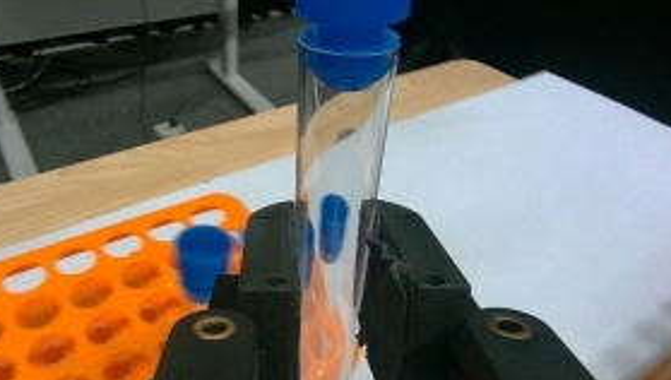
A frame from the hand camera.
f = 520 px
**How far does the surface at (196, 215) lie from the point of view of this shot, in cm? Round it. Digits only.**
27

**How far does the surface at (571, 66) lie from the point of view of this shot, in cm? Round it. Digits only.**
116

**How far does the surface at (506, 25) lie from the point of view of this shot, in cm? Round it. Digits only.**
135

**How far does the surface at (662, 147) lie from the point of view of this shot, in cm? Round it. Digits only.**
48

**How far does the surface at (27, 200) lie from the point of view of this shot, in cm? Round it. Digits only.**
36

